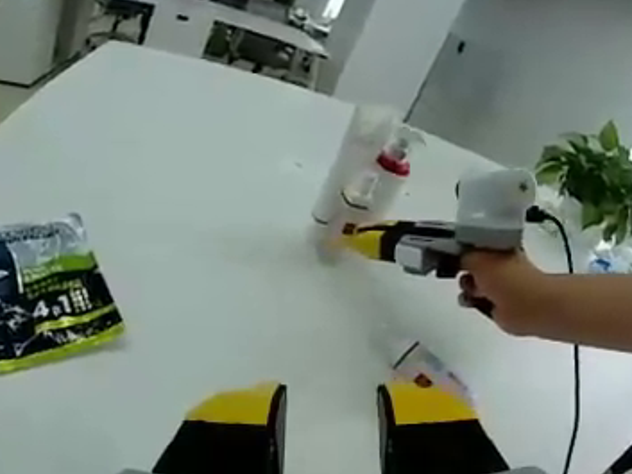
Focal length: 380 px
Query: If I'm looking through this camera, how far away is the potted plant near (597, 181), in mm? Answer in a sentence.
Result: The potted plant near (597, 181) lies at roughly 817 mm from the camera.
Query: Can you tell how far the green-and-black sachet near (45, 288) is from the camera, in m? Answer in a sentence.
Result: The green-and-black sachet near (45, 288) is at a depth of 0.248 m.
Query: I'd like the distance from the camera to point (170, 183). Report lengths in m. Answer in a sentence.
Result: Relative to the camera, point (170, 183) sits at a depth of 0.445 m.
